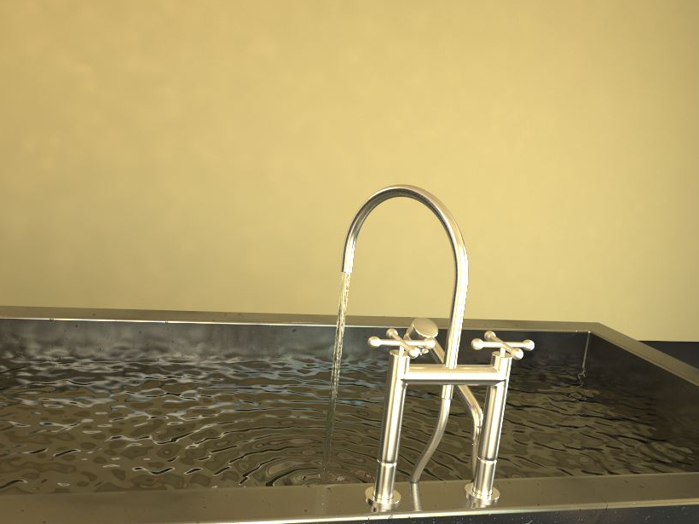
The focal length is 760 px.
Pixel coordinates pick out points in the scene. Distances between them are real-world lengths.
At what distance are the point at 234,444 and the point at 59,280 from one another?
295cm

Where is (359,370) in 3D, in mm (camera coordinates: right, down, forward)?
(26, 293, 2057)

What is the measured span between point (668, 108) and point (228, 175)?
2.92 meters

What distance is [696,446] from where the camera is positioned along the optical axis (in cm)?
179

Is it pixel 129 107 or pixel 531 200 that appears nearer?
pixel 129 107

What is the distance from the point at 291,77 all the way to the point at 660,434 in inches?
119

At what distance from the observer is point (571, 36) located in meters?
4.72

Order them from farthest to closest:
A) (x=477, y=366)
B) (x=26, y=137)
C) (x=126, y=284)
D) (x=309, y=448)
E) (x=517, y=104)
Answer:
(x=517, y=104), (x=126, y=284), (x=26, y=137), (x=309, y=448), (x=477, y=366)

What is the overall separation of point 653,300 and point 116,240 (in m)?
3.60

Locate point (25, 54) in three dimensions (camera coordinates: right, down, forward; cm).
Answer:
(-168, -108, 383)

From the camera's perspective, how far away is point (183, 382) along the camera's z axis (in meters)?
1.81

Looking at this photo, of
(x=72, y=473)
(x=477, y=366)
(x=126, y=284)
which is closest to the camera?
(x=477, y=366)

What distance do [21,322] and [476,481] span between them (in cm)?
120

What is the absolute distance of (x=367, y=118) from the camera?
4443mm

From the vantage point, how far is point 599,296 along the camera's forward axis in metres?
5.17

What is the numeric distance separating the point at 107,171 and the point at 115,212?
229 mm

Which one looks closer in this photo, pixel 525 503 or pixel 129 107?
pixel 525 503

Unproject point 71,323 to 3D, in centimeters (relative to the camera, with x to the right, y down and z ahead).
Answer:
(-69, 15, 185)

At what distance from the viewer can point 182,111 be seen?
4.12 metres

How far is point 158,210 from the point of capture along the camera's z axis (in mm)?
4195

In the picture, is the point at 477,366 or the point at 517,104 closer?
the point at 477,366

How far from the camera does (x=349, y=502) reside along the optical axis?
1.11m

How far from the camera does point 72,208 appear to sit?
13.3ft
